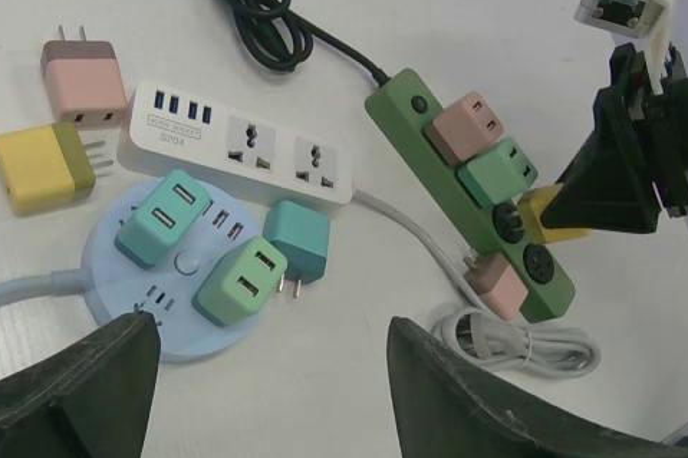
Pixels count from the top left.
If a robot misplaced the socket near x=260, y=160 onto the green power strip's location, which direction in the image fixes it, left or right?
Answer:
Left.
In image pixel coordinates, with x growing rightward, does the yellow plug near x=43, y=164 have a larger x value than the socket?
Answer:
No.
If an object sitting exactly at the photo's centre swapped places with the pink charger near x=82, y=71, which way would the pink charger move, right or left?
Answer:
Right.
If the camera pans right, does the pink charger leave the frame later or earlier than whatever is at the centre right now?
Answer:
Earlier.
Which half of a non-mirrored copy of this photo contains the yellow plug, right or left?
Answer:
Left.
